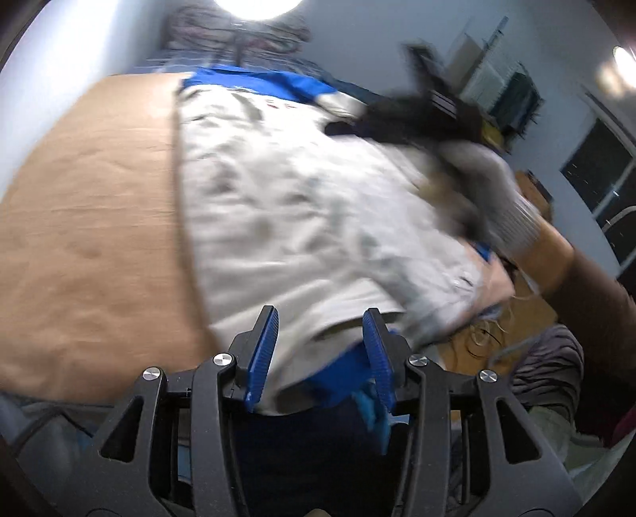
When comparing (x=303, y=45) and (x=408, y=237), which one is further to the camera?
(x=303, y=45)

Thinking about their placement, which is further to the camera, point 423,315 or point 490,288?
point 490,288

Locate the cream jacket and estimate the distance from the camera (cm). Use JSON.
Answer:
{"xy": [302, 207], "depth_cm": 29.6}

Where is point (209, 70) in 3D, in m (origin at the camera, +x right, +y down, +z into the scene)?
(-0.301, -0.509, 0.497)

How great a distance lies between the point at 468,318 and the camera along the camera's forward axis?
1.082 ft

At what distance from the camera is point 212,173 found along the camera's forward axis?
0.861ft

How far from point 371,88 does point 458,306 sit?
1929mm

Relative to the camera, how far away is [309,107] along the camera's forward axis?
20.80 inches

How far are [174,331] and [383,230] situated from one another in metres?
0.285

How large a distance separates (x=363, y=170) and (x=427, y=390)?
1.323 feet

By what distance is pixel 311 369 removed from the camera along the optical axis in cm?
18.0

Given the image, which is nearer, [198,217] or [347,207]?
[198,217]

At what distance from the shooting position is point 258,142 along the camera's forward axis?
339mm

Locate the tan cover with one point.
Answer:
(92,223)

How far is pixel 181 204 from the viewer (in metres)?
0.255

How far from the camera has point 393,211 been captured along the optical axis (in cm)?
38.0

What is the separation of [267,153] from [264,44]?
3.130 ft

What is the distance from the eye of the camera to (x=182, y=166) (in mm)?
269

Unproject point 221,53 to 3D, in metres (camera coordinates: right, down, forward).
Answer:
(-0.447, -0.936, 0.799)
